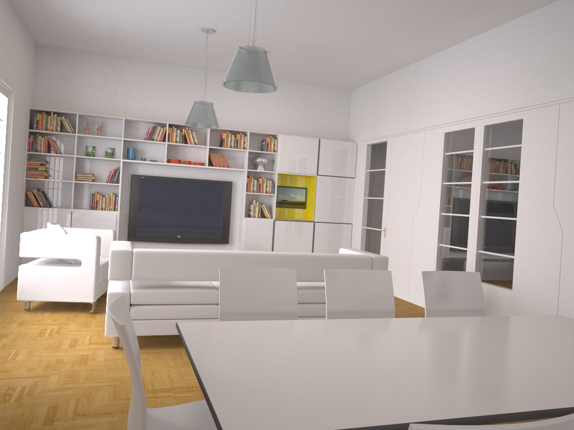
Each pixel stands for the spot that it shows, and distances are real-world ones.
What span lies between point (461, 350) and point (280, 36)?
5.26 metres

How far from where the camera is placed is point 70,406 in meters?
3.05

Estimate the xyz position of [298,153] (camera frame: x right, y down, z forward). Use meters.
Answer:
(0.20, -0.90, 8.64)

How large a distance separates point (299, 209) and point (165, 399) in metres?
5.97

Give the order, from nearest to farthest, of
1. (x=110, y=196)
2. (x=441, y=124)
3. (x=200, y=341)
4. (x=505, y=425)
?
(x=505, y=425) < (x=200, y=341) < (x=441, y=124) < (x=110, y=196)

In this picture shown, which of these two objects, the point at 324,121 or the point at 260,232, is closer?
the point at 260,232

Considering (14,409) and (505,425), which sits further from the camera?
(14,409)

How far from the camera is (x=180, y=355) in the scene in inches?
163

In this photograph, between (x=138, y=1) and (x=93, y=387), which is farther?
(x=138, y=1)

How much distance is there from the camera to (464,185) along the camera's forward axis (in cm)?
620

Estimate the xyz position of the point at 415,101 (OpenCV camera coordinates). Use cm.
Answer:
(188, -151, 729)

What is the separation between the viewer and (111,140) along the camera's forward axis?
7947 mm

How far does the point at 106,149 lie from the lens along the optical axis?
7.92 meters

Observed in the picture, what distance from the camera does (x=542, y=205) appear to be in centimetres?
498

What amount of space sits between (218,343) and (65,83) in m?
6.99

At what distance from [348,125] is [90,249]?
18.3 feet

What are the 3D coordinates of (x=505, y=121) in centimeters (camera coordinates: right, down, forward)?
(243, -93, 554)

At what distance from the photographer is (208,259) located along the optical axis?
436 centimetres

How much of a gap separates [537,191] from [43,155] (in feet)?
22.4

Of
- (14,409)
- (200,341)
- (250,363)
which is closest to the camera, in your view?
(250,363)

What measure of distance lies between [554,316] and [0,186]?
235 inches

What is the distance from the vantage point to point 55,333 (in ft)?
14.9

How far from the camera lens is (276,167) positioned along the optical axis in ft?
28.1
